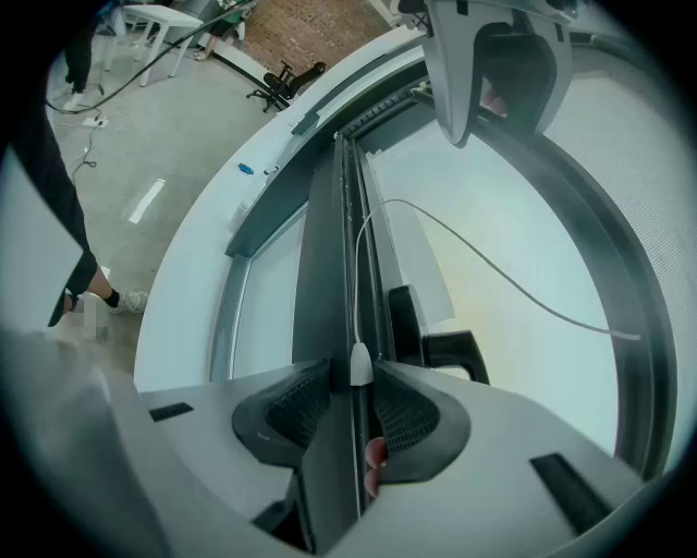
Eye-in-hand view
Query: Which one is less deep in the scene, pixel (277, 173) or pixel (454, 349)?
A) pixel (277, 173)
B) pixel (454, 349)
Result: B)
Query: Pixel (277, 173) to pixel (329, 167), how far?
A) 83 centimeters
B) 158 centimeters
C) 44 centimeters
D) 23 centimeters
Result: D)
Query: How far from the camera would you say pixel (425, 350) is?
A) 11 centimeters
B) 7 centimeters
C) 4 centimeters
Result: A)
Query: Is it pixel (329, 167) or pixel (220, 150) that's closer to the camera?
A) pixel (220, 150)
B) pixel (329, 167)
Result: B)
